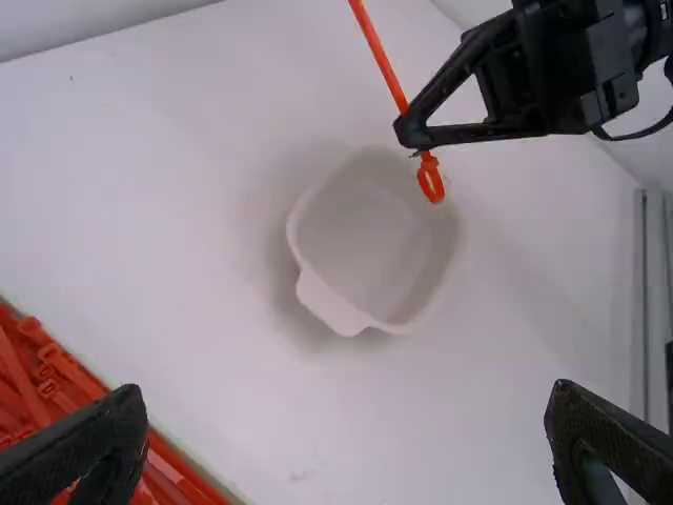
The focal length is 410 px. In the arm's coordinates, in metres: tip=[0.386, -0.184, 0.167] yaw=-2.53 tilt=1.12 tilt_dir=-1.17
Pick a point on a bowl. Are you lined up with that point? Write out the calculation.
Bowl: at (367, 253)
Where the gripper would land if it went straight down: (219, 492)
Offset right in the image ≈ 0.104 m
Offset up in the image ≈ 0.204 m
Image right, in the arm's axes = (cos(yaw), sin(yaw)) = (cos(-2.53), sin(-2.53)) = (-0.819, -0.574)
Image up, in the arm's axes = (-sin(yaw), cos(yaw)) = (0.574, -0.819)
Move = offset right * image right + offset up * image up = 0.104 * (-0.819, -0.574) + 0.204 * (0.574, -0.819) = (0.032, -0.227) m
Target = tip + move = (0.386, -0.184) + (0.032, -0.227) = (0.418, -0.411) m
Length of the move = sqrt(0.032^2 + (-0.227)^2) = 0.229 m
Lined up (within 0.02 m)? 0.229 >= 0.02, so no
